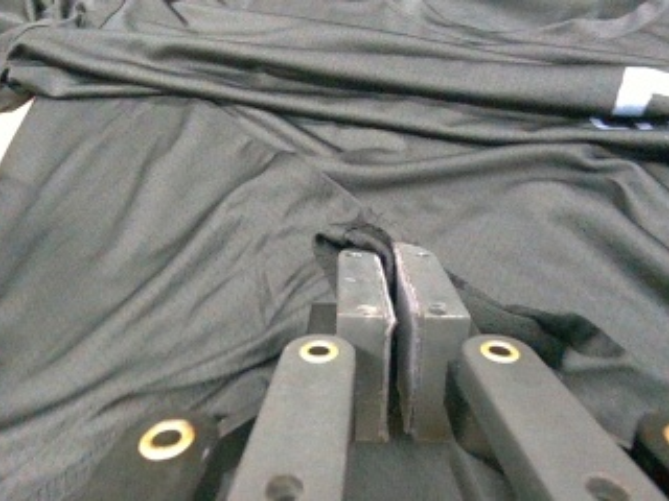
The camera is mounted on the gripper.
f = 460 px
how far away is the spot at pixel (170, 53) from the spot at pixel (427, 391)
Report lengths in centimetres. About 24.3 centimetres, straight-line.
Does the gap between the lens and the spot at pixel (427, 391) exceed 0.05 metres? Yes.
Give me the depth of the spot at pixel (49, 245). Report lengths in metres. It's about 0.201 metres away.
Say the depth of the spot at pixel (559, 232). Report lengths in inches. Close to 6.7 inches.
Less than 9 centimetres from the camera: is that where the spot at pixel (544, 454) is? Yes.
